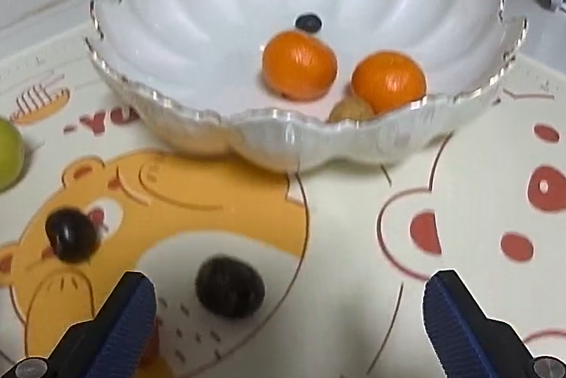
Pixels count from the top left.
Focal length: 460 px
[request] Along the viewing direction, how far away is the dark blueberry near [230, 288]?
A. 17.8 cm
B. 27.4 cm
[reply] A.
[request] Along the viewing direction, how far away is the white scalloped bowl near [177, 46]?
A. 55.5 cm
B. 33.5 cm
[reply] B.
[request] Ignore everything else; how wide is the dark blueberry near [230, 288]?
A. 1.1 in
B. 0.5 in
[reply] A.
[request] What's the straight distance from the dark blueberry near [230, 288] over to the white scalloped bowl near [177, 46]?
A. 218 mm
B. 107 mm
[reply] A.
